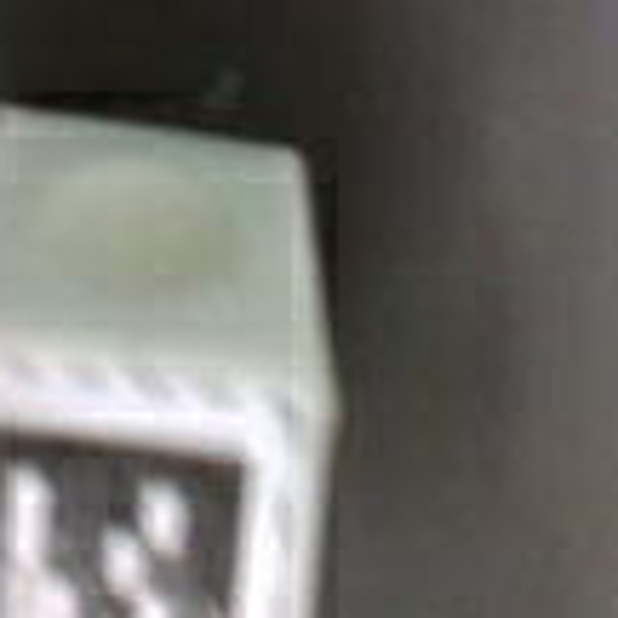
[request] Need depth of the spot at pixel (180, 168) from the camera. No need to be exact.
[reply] 8 centimetres from the camera.
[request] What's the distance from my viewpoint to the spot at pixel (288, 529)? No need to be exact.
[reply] Roughly 7 centimetres.
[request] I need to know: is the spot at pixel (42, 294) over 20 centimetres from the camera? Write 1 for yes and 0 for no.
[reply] 0
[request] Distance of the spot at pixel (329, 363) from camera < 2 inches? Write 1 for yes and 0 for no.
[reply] 0
